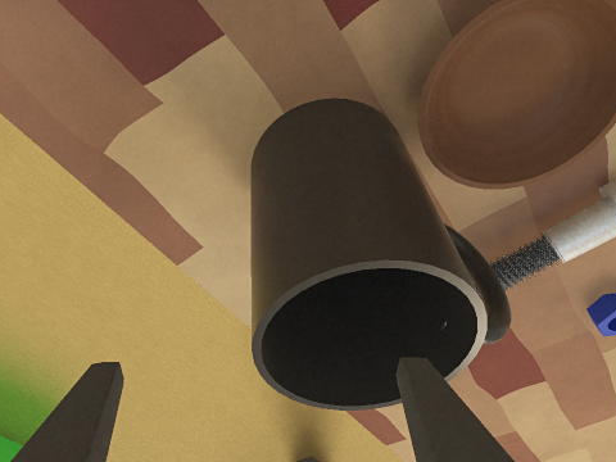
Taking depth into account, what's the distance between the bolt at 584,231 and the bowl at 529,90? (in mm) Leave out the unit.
82
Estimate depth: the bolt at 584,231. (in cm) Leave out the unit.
25.9
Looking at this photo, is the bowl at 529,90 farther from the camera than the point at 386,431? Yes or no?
No
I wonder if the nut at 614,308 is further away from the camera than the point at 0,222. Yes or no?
No
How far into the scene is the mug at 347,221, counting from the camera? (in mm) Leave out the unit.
154
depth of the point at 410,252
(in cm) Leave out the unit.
14.4
